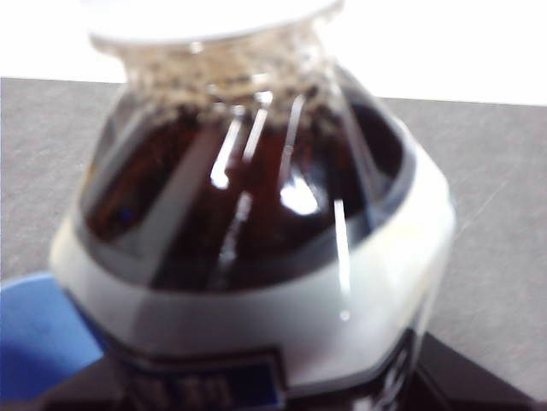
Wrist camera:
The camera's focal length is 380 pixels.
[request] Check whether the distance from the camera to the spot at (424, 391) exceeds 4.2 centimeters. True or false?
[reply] True.
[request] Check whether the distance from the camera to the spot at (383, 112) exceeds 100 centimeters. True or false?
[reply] False.
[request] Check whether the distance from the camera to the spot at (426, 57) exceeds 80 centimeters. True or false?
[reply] False.
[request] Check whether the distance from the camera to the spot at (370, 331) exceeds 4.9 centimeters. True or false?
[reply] True.
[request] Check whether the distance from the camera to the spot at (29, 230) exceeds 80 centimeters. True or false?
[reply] False.
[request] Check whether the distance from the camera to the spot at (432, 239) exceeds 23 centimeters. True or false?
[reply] True.
